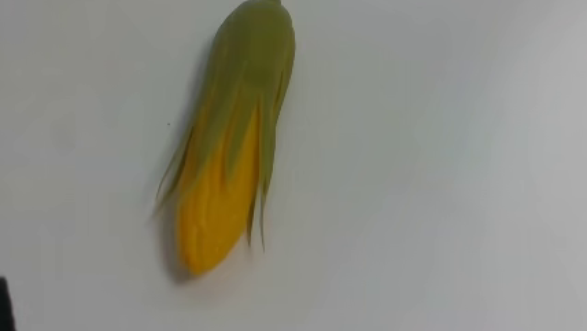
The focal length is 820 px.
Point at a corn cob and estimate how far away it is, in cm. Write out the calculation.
Position in the image: (232, 142)
Edge pixels: (187, 126), (275, 141)
Size in the image = √((275 − 187)² + (141 − 126)²) = 89 px
True size ≈ 4.7 cm
Distance = focal length × true size / size in the image = 820 × 4.7 / 89 = 43.3 cm
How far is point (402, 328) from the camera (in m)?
0.406
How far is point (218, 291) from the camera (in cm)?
41.2
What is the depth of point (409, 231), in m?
0.444
